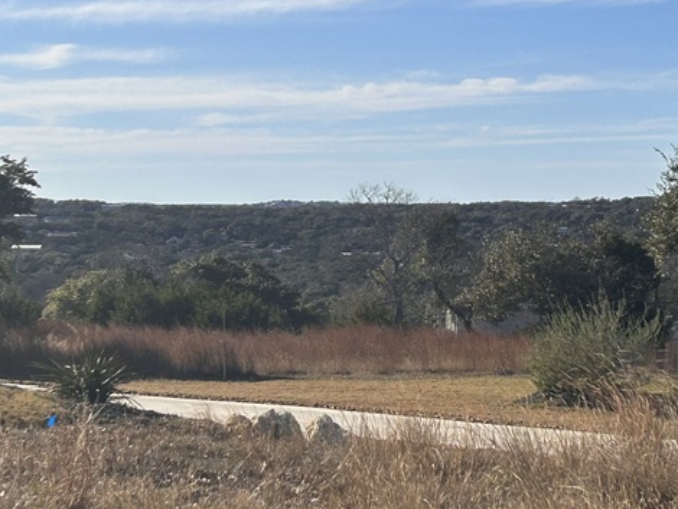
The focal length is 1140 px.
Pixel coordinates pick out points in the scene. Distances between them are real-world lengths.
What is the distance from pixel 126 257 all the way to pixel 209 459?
6086 centimetres

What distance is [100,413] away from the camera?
14.0 meters

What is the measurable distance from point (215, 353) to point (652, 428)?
76.4 feet

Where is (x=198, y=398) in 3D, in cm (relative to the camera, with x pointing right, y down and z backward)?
(-269, 276, -2194)

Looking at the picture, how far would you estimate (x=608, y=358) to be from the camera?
13.7 metres

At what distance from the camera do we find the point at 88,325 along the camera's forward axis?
127 feet

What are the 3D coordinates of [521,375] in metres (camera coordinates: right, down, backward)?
(4.92, 3.27, -30.67)

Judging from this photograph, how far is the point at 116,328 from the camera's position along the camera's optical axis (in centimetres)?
3524

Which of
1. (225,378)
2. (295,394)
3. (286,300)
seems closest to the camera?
(295,394)

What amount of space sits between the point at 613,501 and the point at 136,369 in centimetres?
2431

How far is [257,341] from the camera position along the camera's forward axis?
33730mm

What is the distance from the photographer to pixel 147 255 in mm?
70923

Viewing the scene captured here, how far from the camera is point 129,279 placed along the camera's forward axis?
4641 cm

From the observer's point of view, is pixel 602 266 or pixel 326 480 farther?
pixel 602 266

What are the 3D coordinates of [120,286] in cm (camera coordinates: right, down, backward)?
(-874, 127, -4580)

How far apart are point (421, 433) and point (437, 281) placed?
3931cm

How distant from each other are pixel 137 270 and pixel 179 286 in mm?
11048

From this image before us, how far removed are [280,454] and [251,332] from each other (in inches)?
1035

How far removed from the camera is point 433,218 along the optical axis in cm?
5204

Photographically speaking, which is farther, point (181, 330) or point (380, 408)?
point (181, 330)

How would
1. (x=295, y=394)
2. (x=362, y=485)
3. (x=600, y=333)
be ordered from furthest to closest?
(x=295, y=394) > (x=600, y=333) > (x=362, y=485)

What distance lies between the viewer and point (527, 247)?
37614 millimetres

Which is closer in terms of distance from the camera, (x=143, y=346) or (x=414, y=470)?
(x=414, y=470)
